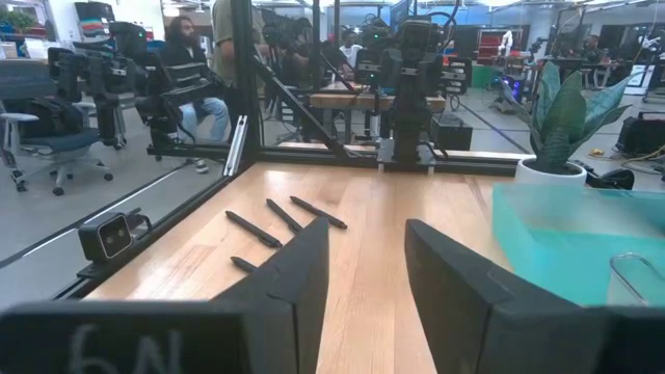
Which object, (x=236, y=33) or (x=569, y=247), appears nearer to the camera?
(x=569, y=247)

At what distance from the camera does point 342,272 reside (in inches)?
15.31

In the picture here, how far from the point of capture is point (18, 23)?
3.09m

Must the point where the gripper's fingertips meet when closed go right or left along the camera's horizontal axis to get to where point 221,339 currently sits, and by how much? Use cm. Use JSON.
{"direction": "left", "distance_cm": 2.2}

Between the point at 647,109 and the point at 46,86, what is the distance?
5472 mm

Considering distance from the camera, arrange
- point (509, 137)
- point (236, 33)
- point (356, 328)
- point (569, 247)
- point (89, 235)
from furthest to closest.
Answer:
point (509, 137) > point (236, 33) > point (569, 247) > point (89, 235) > point (356, 328)

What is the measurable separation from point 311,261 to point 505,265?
398mm

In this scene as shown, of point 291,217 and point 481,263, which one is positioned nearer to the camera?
point 481,263

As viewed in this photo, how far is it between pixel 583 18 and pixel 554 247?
4280mm

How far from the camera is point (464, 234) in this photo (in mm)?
472

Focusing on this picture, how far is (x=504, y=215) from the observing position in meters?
0.44

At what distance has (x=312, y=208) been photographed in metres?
0.54

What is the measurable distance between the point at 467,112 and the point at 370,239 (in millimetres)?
3896

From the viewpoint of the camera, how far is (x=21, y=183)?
2.42m

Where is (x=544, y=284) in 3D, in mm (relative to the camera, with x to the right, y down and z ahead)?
(218, 99, 343)

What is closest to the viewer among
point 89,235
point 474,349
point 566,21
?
point 474,349

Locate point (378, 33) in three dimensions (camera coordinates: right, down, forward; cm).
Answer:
(7.6, -25.2, 55.1)

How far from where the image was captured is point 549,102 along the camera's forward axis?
50.7 centimetres

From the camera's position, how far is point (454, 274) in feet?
0.24

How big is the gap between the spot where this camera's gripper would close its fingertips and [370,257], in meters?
0.32

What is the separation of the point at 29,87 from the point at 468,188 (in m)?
3.06

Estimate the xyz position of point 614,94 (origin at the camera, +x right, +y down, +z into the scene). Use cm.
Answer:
(41.7, -13.8, 49.4)

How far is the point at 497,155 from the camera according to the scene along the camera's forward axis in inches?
30.79

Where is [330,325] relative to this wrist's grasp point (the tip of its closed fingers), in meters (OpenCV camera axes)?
(-0.012, 0.110, 0.204)

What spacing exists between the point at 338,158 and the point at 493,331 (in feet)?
2.33

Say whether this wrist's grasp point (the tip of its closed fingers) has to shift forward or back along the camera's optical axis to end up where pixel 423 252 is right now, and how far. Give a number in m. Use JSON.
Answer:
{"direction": "back", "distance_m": 0.019}

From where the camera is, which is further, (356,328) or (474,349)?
(356,328)
